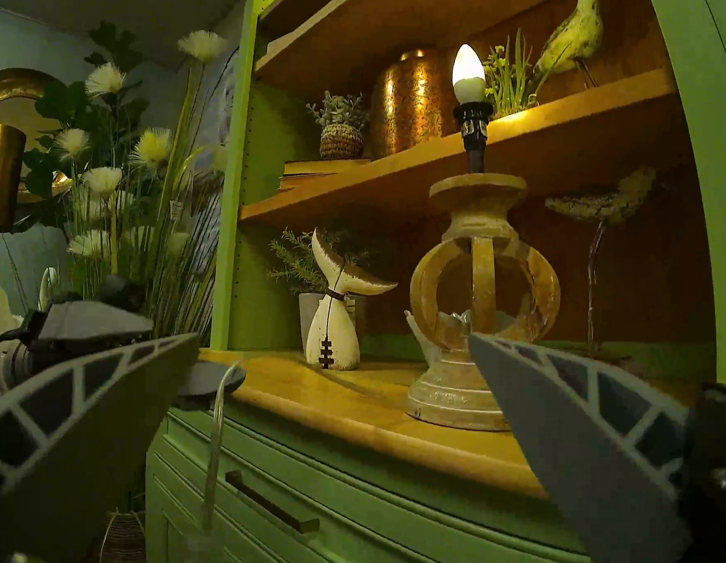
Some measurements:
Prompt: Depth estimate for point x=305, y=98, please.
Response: 1034 millimeters

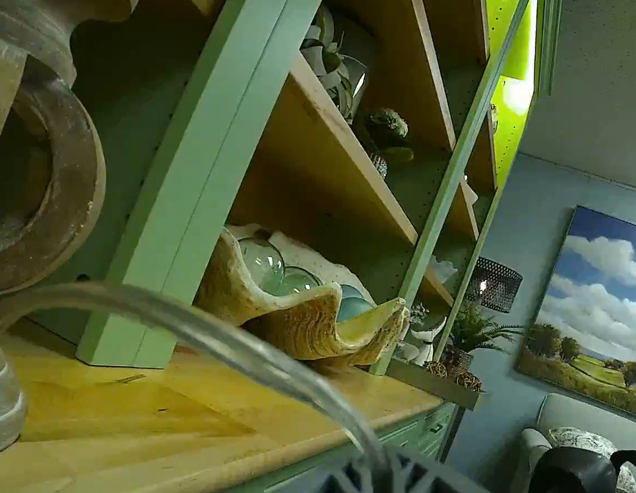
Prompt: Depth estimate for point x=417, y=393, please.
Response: 1254 millimeters

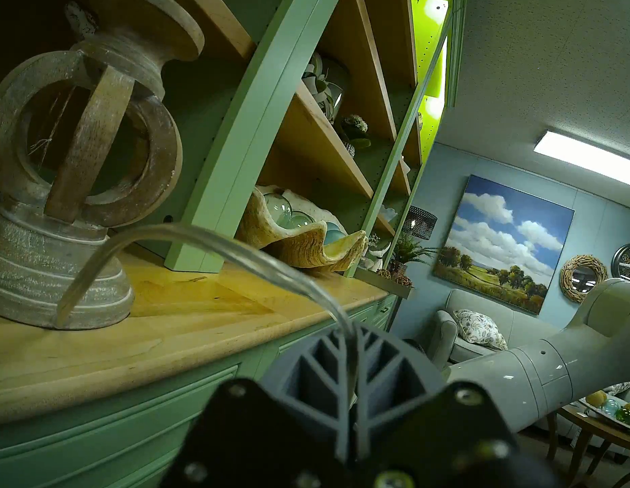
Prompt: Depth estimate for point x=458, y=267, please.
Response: 3562 millimeters

